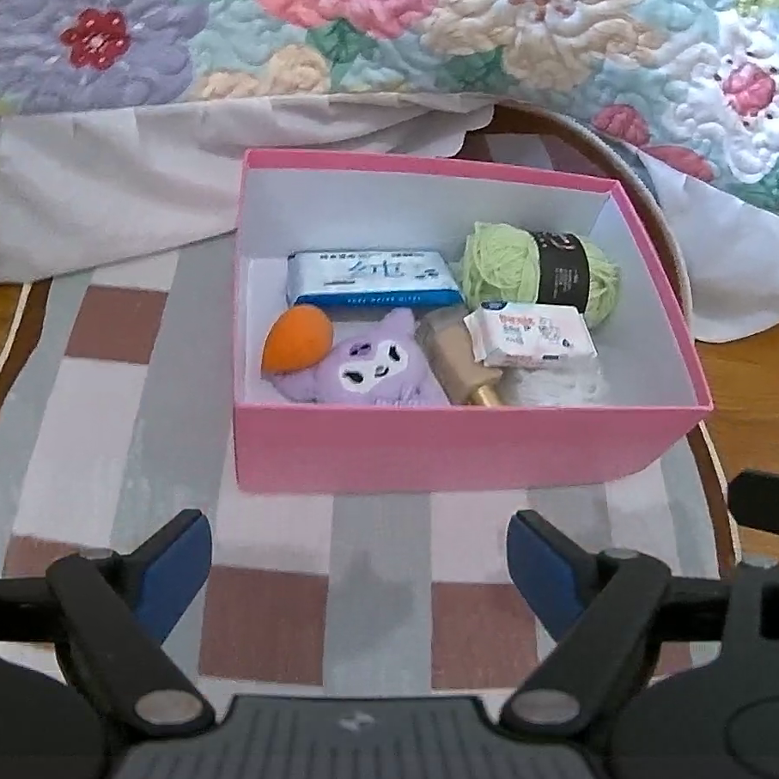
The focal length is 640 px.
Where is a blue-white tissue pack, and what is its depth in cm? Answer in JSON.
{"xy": [368, 276], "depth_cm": 44.7}
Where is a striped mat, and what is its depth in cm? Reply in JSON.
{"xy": [89, 444], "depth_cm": 38.6}
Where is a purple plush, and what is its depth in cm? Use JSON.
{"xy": [373, 371], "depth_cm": 40.2}
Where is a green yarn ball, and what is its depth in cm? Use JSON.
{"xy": [544, 268], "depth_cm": 43.2}
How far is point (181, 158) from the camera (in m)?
0.44
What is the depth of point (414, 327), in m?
0.43
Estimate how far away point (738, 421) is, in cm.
48.2
